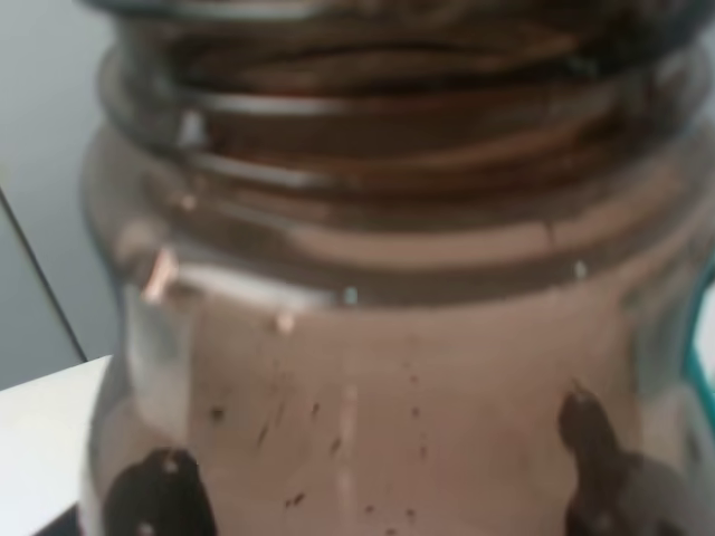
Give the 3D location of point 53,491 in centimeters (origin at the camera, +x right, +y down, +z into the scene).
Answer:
(-11.8, 8.8, 26.6)

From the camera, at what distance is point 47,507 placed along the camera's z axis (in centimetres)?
26.1

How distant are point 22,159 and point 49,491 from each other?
0.20 m

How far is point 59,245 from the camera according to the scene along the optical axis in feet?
1.37

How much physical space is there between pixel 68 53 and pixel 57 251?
4.84 inches

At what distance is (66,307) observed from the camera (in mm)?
443

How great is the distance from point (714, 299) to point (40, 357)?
1.315ft

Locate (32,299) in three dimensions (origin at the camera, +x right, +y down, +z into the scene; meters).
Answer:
(-0.203, 0.022, 0.431)

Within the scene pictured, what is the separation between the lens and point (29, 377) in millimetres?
460

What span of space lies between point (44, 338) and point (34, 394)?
15.3cm

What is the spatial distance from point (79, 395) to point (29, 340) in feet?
0.54

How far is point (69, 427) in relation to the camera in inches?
11.45

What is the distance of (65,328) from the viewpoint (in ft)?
1.48

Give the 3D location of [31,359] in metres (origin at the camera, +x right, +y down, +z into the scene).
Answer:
(-0.214, 0.062, 0.453)

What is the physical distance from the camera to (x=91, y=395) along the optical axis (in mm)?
304

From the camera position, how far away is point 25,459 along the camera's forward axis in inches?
11.02

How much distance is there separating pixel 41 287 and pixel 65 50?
0.15 meters

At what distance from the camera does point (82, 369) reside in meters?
0.32
